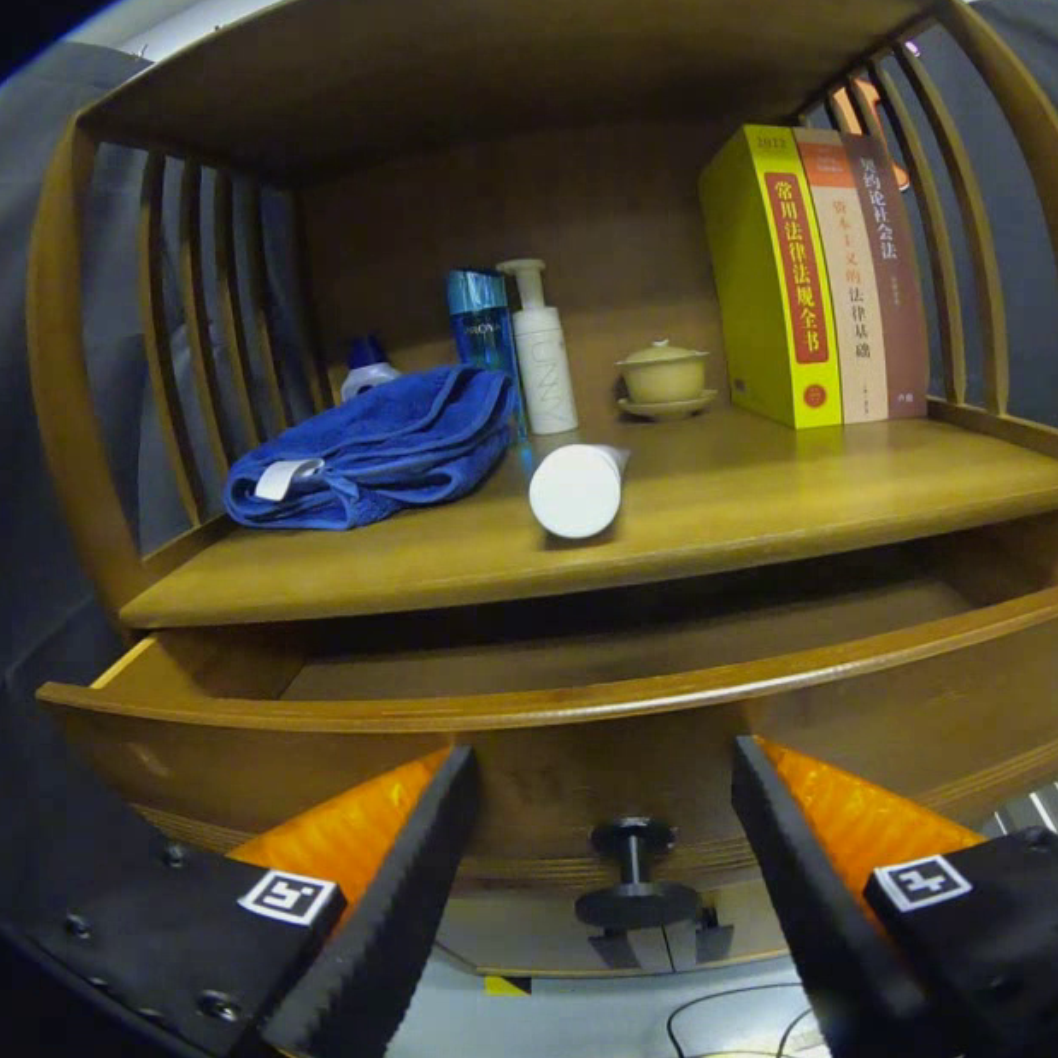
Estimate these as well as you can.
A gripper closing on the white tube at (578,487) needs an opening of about 1.5 inches.
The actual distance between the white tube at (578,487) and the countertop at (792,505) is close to 4.0 inches.
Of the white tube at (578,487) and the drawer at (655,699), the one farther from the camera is the white tube.
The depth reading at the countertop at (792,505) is 9.9 inches.
